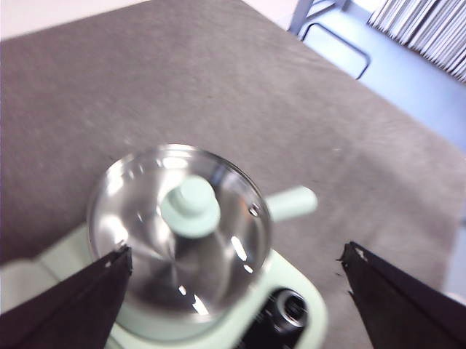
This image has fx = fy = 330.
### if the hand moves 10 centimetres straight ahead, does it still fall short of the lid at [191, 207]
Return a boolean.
True

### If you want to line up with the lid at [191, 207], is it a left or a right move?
Easy: left.

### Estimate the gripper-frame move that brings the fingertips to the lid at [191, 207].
The gripper should go 3.7 centimetres to the left, 4.2 centimetres down and 12.5 centimetres forward.

